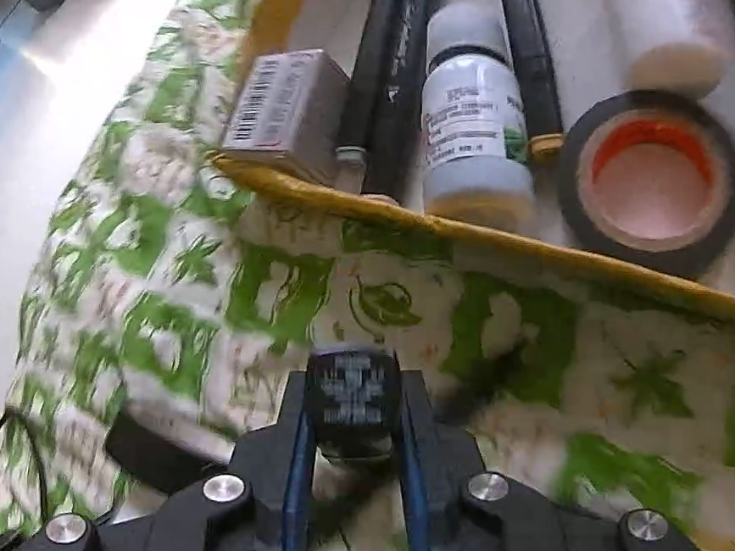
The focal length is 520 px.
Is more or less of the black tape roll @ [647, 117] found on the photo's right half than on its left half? more
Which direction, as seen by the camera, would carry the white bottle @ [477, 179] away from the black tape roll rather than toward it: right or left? left
